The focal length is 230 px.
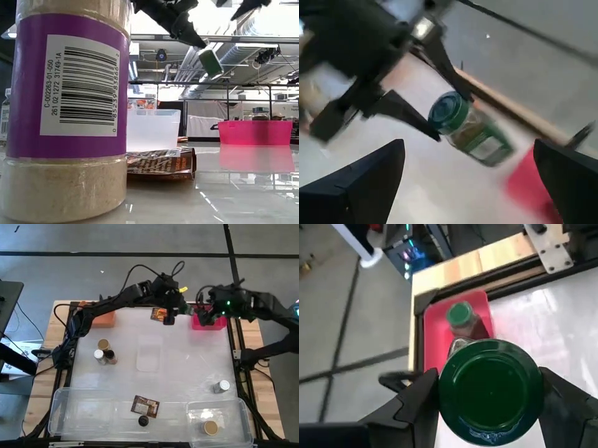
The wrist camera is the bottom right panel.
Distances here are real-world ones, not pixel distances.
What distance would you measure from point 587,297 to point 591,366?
0.449 ft

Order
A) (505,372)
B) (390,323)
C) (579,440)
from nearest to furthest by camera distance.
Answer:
1. (579,440)
2. (505,372)
3. (390,323)

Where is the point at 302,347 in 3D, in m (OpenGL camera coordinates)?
(-1.430, -0.118, -2.313)

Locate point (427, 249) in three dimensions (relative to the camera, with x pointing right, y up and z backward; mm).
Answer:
(-147, 624, -1657)

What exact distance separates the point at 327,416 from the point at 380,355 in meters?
0.57

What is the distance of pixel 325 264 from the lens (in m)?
3.10

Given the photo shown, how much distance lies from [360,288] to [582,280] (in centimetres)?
238.1

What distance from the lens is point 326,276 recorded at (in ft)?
9.63

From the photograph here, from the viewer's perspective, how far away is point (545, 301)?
1.409 ft

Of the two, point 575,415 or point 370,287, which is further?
point 370,287

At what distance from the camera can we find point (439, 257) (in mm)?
1779

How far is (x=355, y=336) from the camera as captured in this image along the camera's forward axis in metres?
2.06

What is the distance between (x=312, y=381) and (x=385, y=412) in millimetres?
2247

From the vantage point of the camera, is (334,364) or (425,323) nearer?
(425,323)

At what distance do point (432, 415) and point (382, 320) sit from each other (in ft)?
6.61

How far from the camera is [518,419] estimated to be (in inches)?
3.55

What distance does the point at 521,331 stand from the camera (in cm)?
41.8

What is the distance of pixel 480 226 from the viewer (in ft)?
6.29

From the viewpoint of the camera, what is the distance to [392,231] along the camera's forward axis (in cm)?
158.3

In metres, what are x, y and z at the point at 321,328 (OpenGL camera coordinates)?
(-1.278, 0.076, -2.359)

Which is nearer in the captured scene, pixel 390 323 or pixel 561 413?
pixel 561 413

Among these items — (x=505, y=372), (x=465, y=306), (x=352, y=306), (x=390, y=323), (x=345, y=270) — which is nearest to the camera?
(x=505, y=372)

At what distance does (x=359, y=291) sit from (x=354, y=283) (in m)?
0.19
